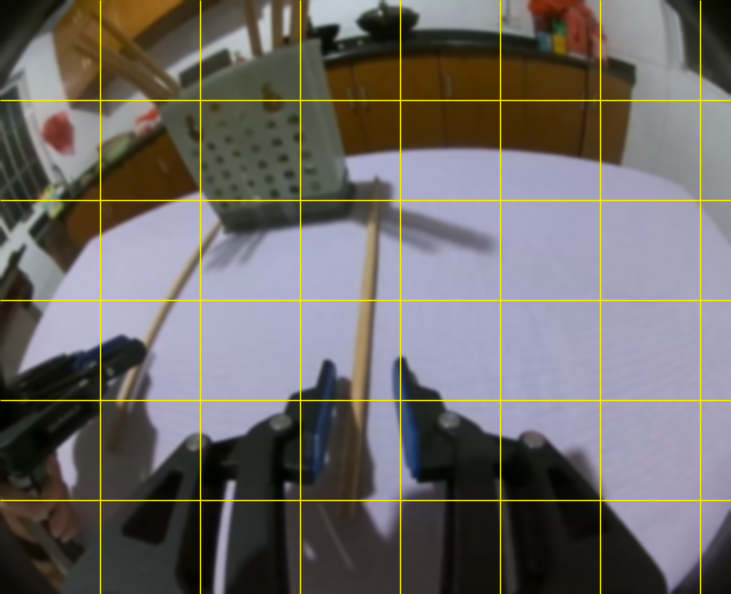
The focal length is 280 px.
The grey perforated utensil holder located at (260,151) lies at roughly 0.185 m from the camera.
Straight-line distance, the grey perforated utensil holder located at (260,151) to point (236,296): 0.113 m.
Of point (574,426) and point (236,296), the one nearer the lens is point (574,426).
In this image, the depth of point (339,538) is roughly 0.088 m.
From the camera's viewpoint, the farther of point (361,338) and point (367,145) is point (367,145).
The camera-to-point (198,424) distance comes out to 0.132 m.
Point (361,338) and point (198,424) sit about 0.110 m from each other.
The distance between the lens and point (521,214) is 0.200 m.
